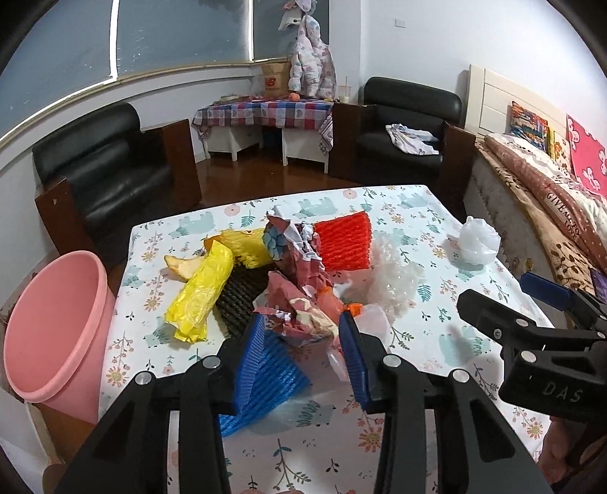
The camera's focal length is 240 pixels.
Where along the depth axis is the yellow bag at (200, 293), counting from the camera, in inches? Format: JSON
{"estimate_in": 7.1}

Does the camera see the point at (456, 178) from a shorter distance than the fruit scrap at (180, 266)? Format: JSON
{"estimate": false}

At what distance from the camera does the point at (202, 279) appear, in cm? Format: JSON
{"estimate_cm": 18.8}

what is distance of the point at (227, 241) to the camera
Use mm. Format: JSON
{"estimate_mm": 223}

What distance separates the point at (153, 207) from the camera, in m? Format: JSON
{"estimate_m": 1.022}

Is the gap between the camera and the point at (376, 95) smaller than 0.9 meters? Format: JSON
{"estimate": false}

